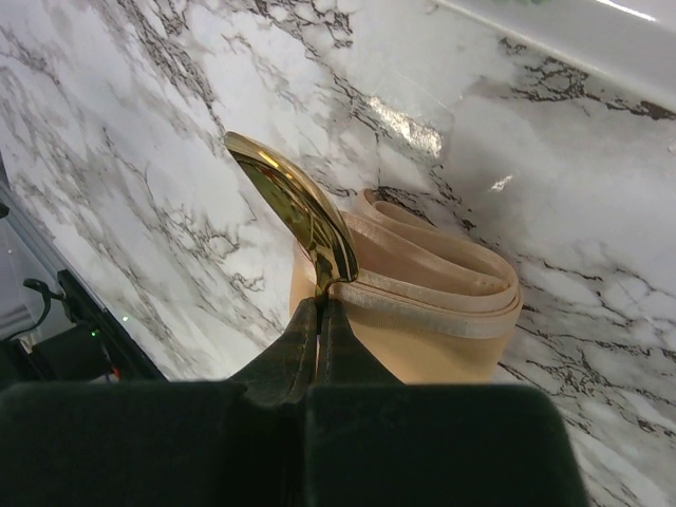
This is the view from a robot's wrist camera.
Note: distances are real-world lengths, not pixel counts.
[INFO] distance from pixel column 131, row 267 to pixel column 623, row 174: 35.2 cm.
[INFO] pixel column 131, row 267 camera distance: 35.2 cm.
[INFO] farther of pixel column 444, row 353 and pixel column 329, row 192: Pixel column 329, row 192.
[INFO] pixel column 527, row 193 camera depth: 12.9 cm.
